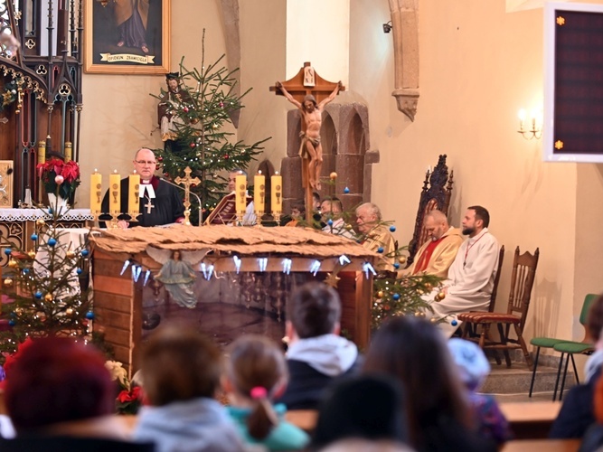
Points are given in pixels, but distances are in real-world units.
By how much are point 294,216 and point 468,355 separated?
7764mm

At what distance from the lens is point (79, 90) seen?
20353 mm

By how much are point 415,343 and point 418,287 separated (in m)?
7.09

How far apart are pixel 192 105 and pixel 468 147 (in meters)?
5.34

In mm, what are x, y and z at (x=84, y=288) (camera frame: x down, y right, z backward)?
(472, -1630, -11501)

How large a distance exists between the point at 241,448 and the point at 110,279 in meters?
6.57

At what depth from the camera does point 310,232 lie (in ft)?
35.4

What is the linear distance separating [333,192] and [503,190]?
4.09 m

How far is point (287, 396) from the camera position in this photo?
599cm

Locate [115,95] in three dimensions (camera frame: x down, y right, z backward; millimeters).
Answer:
(-1866, -2661, -21874)

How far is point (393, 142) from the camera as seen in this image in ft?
60.1

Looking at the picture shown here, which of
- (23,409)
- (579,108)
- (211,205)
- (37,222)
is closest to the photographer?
(23,409)

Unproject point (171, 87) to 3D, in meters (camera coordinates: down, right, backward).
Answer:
(-1.87, -1.76, -20.68)

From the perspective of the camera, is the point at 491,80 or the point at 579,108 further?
the point at 491,80

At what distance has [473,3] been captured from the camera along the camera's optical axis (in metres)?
15.8

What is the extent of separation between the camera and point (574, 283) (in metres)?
13.3

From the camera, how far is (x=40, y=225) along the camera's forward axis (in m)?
10.8

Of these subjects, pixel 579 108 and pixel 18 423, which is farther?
pixel 579 108

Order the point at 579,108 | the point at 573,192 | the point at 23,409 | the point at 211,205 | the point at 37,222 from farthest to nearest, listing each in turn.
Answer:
the point at 211,205 → the point at 573,192 → the point at 37,222 → the point at 579,108 → the point at 23,409

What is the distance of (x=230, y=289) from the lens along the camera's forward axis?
11290 mm

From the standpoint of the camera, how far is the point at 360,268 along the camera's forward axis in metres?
10.4

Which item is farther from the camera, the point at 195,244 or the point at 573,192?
the point at 573,192

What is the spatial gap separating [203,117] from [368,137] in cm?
215
